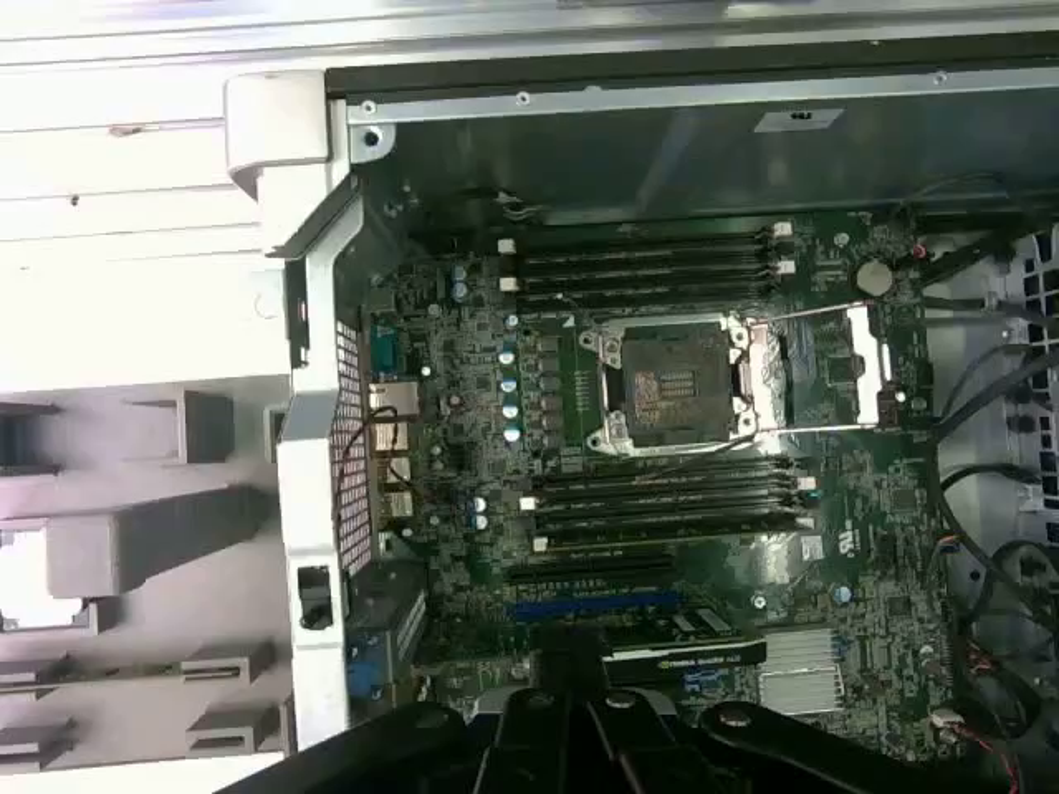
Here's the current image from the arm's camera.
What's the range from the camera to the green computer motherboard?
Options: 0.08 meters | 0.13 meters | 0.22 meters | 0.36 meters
0.36 meters
